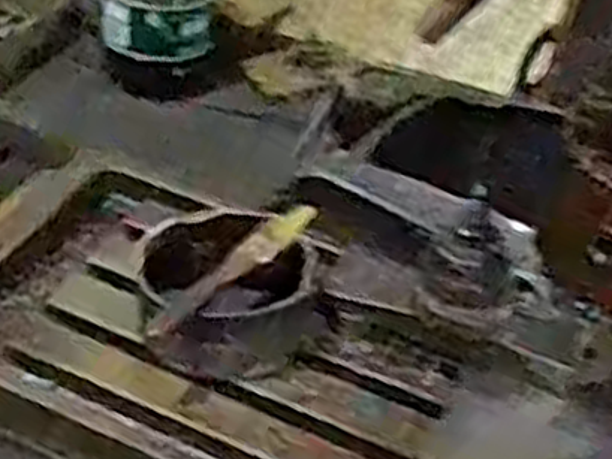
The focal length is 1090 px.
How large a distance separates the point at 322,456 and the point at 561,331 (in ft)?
0.534

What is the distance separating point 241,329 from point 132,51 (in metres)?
1.070

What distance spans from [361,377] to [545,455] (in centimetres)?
11.9

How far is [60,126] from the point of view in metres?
1.714

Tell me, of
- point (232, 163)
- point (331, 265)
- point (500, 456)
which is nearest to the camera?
point (500, 456)

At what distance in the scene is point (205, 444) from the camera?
25.65 inches

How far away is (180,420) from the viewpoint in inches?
25.95

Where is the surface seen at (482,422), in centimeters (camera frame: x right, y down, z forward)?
(10.3, 11.4, 64.5)

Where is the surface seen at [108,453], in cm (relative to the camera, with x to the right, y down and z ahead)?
(-12.2, 13.9, 66.0)

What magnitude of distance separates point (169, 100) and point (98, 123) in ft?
0.391

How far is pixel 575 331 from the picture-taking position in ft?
2.170

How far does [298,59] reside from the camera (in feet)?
5.588

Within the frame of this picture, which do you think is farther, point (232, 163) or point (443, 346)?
point (232, 163)

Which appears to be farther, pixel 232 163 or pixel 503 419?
pixel 232 163

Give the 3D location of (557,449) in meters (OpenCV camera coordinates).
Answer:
(0.144, 0.127, 0.632)

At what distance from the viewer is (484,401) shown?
65.4cm

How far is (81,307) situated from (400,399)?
0.750ft

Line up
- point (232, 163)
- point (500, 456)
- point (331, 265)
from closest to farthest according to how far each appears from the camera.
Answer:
point (500, 456) < point (331, 265) < point (232, 163)

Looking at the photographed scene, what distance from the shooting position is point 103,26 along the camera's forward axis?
166.8 centimetres

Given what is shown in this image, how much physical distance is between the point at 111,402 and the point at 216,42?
110.4 centimetres

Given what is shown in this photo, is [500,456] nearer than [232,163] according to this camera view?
Yes

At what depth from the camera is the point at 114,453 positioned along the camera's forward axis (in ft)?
2.162

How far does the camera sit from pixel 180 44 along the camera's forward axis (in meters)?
1.688
